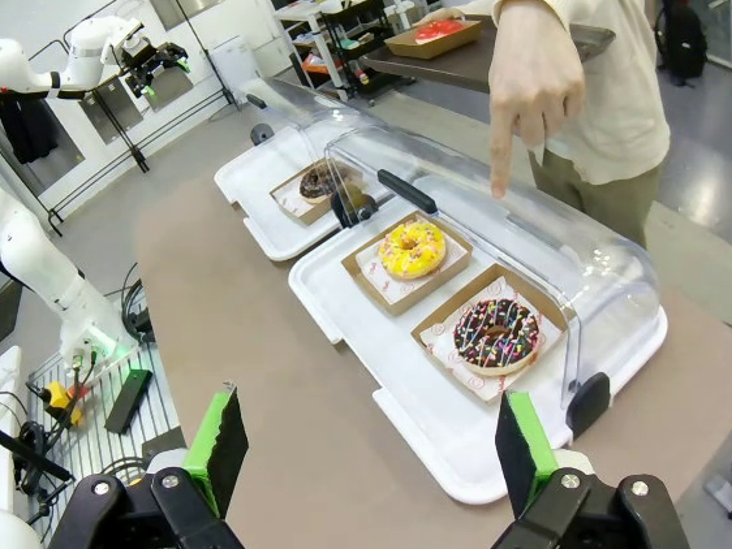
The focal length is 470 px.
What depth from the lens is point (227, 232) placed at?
903mm

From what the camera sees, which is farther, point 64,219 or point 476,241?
point 64,219

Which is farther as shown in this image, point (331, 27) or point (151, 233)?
point (331, 27)

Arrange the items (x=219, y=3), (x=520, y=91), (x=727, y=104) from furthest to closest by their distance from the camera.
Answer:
(x=219, y=3), (x=727, y=104), (x=520, y=91)

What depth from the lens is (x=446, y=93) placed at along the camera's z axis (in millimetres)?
2910

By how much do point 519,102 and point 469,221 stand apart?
116mm

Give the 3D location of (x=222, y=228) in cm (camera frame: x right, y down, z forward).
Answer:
(-29.0, -9.3, 92.1)

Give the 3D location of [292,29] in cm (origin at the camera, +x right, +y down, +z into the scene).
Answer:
(-56.0, -191.4, 331.1)

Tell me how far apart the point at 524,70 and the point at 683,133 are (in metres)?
2.219

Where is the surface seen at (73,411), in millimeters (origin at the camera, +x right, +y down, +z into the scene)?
(-647, 307, 878)

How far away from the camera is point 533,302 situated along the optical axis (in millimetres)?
524

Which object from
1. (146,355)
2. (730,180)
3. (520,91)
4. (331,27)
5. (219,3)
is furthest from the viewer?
(219,3)

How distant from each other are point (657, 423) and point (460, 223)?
0.936 ft

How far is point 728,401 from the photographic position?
0.372 metres

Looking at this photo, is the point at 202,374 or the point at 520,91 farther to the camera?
the point at 202,374

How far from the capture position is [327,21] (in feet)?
8.985

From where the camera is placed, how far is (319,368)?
0.595m

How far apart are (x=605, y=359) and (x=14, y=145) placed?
14.451ft

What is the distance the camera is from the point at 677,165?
179.1 centimetres

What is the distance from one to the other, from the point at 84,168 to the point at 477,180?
4.253 metres

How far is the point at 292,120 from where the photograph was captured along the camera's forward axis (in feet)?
2.306

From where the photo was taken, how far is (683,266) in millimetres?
1460

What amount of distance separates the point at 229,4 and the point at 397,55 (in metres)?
3.627
